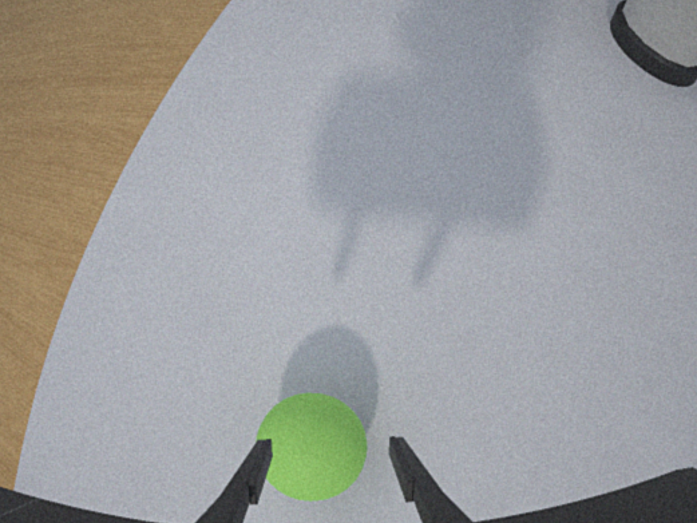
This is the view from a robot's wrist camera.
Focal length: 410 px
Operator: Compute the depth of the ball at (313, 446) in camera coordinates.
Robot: Approx. 145 mm
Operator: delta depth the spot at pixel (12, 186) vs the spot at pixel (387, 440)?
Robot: Approx. 985 mm
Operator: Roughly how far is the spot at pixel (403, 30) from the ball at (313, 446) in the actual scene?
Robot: Approx. 277 mm
